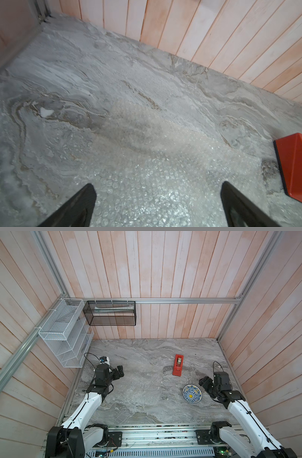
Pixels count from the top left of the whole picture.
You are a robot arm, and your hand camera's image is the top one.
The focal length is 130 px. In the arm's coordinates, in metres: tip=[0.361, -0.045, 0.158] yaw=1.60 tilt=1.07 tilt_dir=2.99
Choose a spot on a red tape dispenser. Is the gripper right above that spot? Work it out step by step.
Red tape dispenser: pixel (301, 168)
Going straight down, the gripper lands at: (130, 196)
Error right in the picture ≈ 0.396 m
Error up in the picture ≈ 0.055 m
Picture right, in the arm's axes = (cos(yaw), sin(yaw)) = (cos(1.60), sin(1.60)) = (-0.029, 1.000)
Picture up, in the arm's axes = (-sin(yaw), cos(yaw)) = (-1.000, -0.029)
Move = error right × picture right + error up × picture up = 0.396 × (-0.029, 1.000) + 0.055 × (-1.000, -0.029) = (-0.066, 0.394) m
New position = tip + move = (0.361, -0.045) + (-0.066, 0.394) = (0.295, 0.349) m
Length of the move = √((-0.066)² + 0.394²) = 0.399 m
Lined up (within 0.02 m)? 0.399 ≥ 0.02, so no
